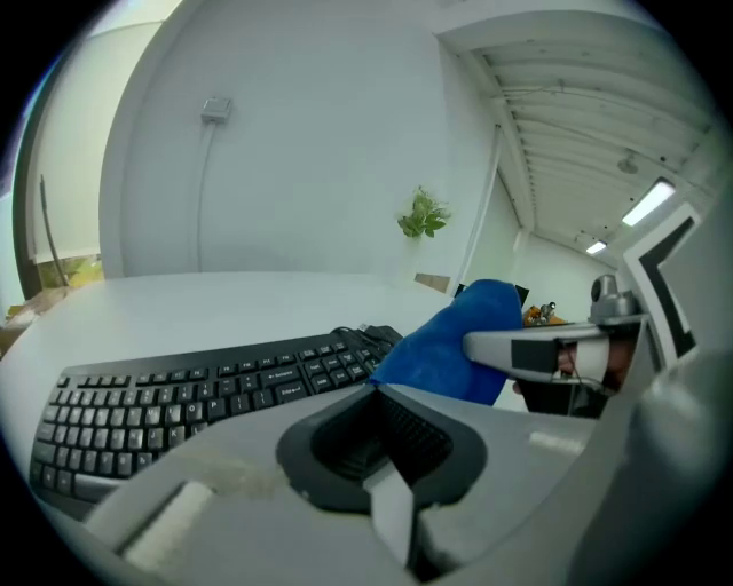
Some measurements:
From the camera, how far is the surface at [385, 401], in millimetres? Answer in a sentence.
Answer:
The distance from the camera to the surface at [385, 401] is 90mm.
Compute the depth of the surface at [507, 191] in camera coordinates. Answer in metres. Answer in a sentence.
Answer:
Relative to the camera, the surface at [507, 191] sits at a depth of 1.983m.
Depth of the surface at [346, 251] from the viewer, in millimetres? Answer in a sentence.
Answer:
The z-distance from the camera to the surface at [346, 251] is 751mm.
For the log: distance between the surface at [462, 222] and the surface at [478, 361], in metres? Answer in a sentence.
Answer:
The real-world distance between the surface at [462, 222] and the surface at [478, 361] is approximately 1.459m.
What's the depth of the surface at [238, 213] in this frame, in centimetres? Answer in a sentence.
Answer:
The distance between the lens and the surface at [238, 213] is 44.8cm.
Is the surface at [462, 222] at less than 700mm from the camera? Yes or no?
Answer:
No
